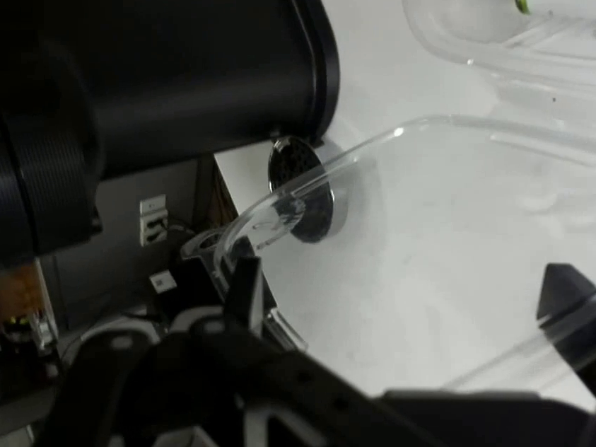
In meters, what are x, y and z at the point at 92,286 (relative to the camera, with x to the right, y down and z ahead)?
(-0.873, 0.270, 2.229)

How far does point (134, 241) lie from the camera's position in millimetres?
2186

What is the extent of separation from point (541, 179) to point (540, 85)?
0.05 metres

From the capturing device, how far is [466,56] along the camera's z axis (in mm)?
301

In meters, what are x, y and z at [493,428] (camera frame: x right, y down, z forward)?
(0.033, 0.035, 0.089)

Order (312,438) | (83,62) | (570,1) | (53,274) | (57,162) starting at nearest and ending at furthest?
1. (312,438)
2. (570,1)
3. (57,162)
4. (83,62)
5. (53,274)

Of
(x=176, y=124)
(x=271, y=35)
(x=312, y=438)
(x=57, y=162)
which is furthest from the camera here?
(x=271, y=35)

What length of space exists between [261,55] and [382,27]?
0.09 metres

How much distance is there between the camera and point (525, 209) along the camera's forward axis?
30.0 cm

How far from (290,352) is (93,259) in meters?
2.21

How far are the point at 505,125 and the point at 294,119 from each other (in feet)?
0.56

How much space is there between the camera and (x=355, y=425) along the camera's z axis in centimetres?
7.9

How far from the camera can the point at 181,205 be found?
218.8 centimetres

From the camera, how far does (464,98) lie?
312 mm

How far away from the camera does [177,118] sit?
1.181 feet

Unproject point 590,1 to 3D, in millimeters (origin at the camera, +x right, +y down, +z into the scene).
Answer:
(126, -95, 220)

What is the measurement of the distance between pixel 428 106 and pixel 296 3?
0.14 meters

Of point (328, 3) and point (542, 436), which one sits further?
point (328, 3)

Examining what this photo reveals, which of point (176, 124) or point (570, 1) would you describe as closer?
point (570, 1)

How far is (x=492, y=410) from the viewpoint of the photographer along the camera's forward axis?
9.3 centimetres

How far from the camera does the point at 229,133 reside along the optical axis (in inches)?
15.45

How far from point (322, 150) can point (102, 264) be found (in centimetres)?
194.6

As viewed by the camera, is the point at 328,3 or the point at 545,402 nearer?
the point at 545,402
